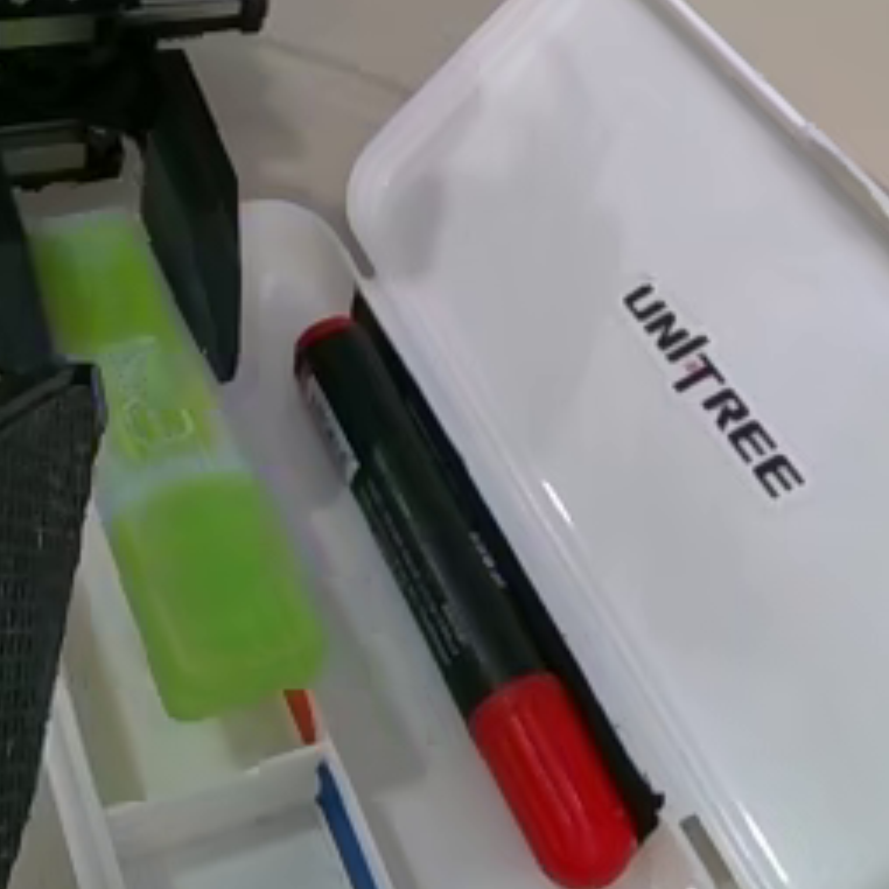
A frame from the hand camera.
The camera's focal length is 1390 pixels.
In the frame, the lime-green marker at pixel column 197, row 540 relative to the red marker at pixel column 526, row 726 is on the left.
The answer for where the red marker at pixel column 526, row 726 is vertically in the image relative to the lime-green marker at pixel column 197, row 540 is down.
